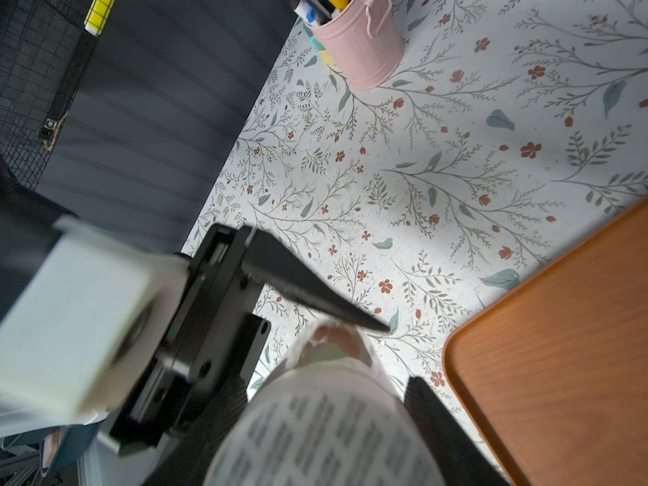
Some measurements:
Q: Need depth of point (237, 267) from the camera. Round it.
A: 5 in
Q: Which is the far one, point (625, 115) or the white printed lid at pixel (324, 442)?
A: Point (625, 115)
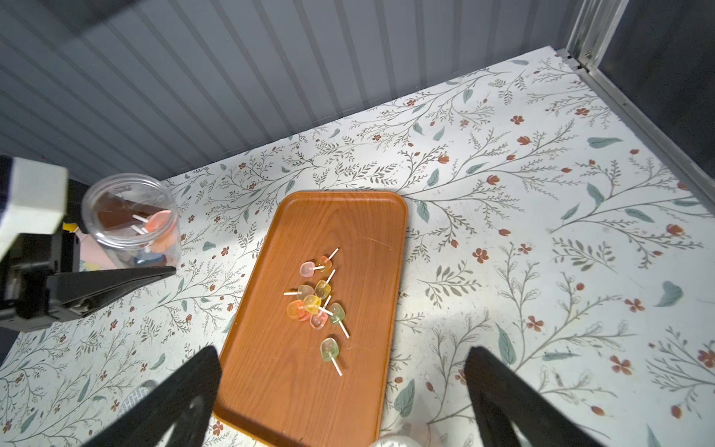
Q: Need depth of the candies at pixel (158, 223) from the camera. Round it.
A: 8 in
Q: Which is the far one, the orange tray at pixel (349, 197) or point (476, 272)?
A: The orange tray at pixel (349, 197)
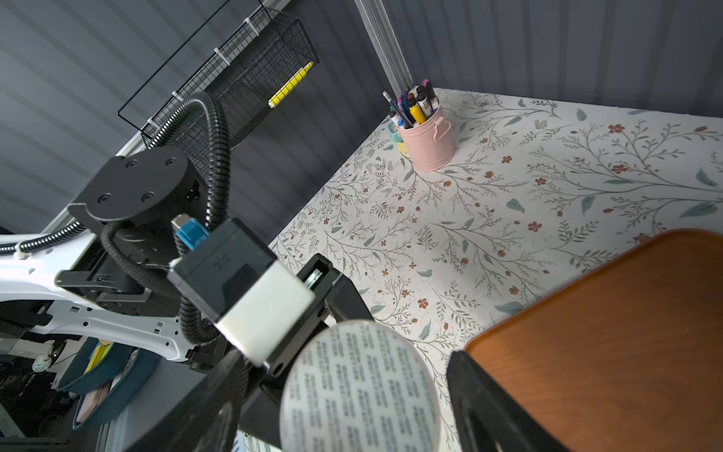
Q: Need depth of point (141, 420) from the camera. Round it.
A: 25 in
Q: Which is the far one, point (571, 55) or point (455, 43)?
A: Point (455, 43)
